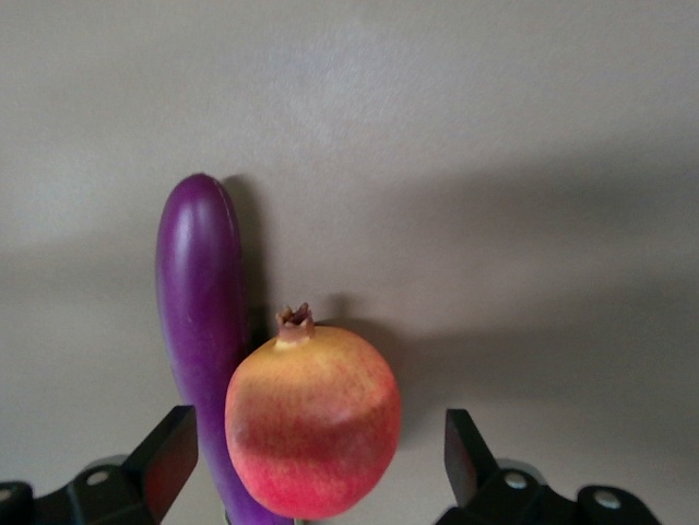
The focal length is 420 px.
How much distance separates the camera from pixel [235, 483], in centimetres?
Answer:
Pixel [235, 483] sits about 21.0 centimetres away.
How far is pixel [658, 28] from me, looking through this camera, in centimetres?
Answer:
The depth is 15.1 centimetres.
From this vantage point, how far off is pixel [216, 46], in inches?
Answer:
Approximately 7.5 inches.
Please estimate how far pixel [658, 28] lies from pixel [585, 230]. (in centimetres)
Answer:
approx 7.5 centimetres
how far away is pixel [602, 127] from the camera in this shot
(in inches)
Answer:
About 6.4 inches from the camera.
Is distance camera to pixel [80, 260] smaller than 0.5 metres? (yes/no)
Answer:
yes
